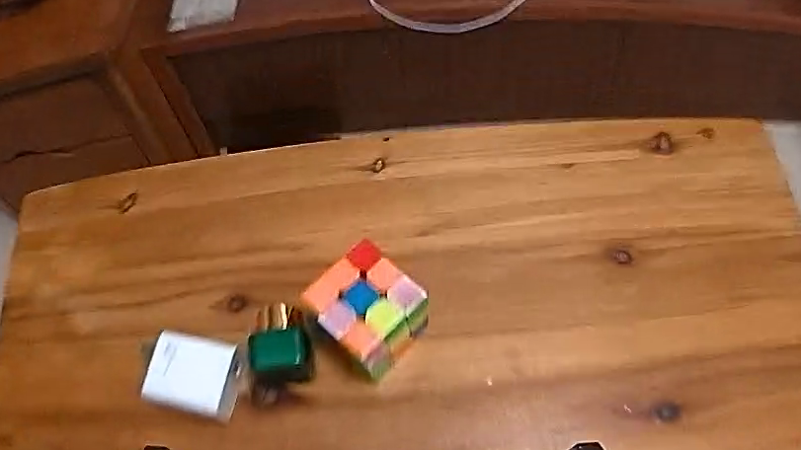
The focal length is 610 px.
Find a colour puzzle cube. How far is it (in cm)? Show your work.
Location: (362, 301)
Edges: (336, 342), (402, 272)
Size in pixels = sqrt((402 - 336)^2 + (342 - 272)^2) = 96 px
Physical size ≈ 5.4 cm
Depth = focal length * physical size / size in pixels = 610 * 5.4 / 96 = 34.3 cm
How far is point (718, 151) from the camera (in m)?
0.427
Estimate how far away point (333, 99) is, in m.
1.127
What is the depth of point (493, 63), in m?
1.033
